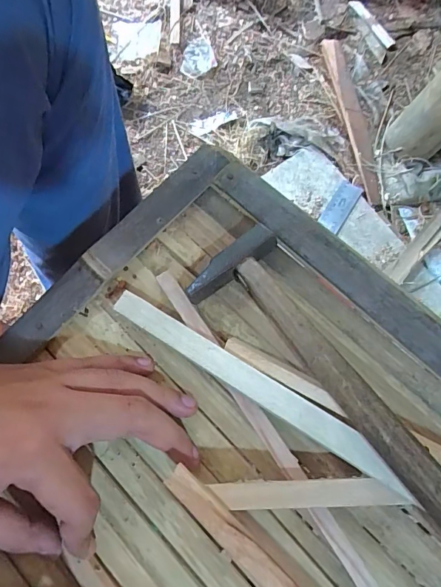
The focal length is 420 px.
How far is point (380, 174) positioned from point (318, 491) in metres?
0.585

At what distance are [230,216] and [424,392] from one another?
0.171 metres

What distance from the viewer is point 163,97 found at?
0.783m

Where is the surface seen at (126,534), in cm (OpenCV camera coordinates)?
(-5.8, 14.7, 25.5)

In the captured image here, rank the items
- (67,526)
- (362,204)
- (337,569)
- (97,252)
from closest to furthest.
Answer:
(67,526), (337,569), (97,252), (362,204)

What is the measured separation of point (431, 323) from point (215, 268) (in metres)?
0.139

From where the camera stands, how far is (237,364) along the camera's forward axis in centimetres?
25.1

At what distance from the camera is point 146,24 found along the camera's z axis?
0.811 meters

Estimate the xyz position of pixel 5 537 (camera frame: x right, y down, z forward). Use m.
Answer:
(-0.115, 0.131, 0.223)

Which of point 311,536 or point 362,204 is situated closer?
point 311,536

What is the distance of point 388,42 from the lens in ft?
2.572

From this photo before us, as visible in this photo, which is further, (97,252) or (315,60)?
(315,60)

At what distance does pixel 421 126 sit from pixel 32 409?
663 mm

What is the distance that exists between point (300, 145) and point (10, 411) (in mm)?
636

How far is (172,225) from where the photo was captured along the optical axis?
0.987ft

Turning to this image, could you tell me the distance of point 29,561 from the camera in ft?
0.848

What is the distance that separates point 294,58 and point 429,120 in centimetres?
28.9

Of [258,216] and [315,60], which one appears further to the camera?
[315,60]

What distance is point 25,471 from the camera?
0.658 ft

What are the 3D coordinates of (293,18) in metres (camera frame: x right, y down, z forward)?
(0.143, -0.539, 0.817)

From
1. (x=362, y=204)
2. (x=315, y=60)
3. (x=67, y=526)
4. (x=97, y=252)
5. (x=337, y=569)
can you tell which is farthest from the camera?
(x=315, y=60)

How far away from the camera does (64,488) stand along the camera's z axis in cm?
21.0

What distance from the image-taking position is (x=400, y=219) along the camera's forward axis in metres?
0.671
